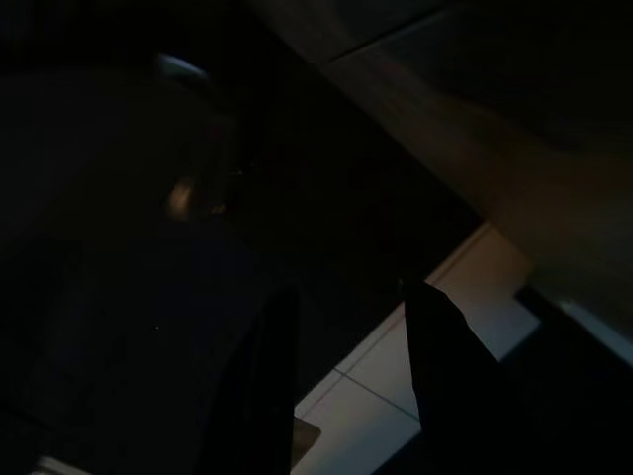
Estimate the distance between the camera and the spot at column 352, row 335. Answer in a sentence.
I'd say 30.5 inches.
Estimate the distance between the camera and the spot at column 318, row 407. Answer in a sentence.
I'd say 33.4 inches.
Estimate the distance between the camera and the spot at column 34, row 403. Answer in a sentence.
I'd say 32.0 inches.
Estimate the distance between the camera and the spot at column 380, row 374. Answer in a sentence.
I'd say 32.5 inches.
Estimate the distance between the camera and the spot at column 373, row 443. Answer in a sentence.
I'd say 35.8 inches.
Estimate the distance between the camera and the spot at column 310, row 389. Answer in a sentence.
I'd say 32.4 inches.
Find the distance between the spot at column 99, row 421 and the camera. Tell me briefly.
32.5 inches from the camera.
